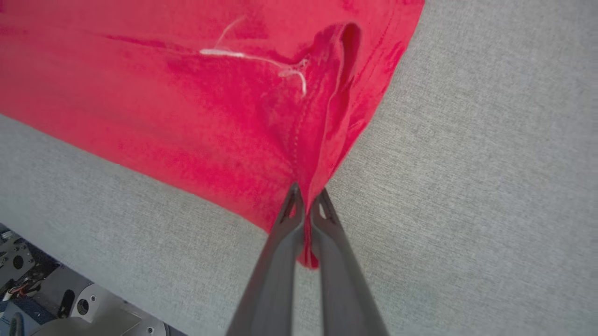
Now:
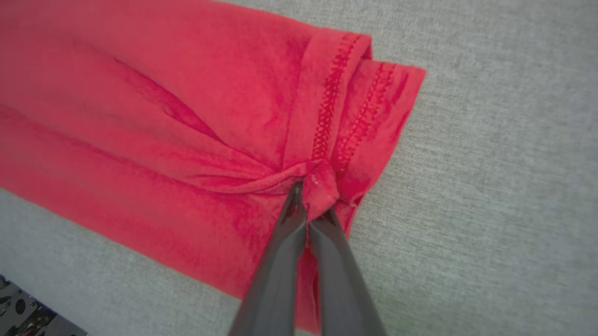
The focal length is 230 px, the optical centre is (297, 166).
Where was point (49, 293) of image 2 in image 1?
[84, 262]
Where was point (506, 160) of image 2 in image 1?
[436, 202]
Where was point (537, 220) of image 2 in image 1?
[449, 244]
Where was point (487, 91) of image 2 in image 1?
[433, 152]
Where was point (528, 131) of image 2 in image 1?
[454, 184]
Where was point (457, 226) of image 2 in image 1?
[396, 241]
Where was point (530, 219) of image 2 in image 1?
[444, 242]
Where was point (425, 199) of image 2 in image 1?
[379, 221]
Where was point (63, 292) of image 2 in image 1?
[98, 262]
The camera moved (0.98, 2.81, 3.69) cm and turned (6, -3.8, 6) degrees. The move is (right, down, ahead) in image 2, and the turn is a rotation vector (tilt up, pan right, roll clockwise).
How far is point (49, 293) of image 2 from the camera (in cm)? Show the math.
In image 1: (84, 262)
Lens distortion: too large to triangulate
Depth ~ 12.7 cm
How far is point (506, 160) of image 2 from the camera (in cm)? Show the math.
In image 1: (436, 202)
Lens distortion: too large to triangulate
Depth ~ 8.9 cm
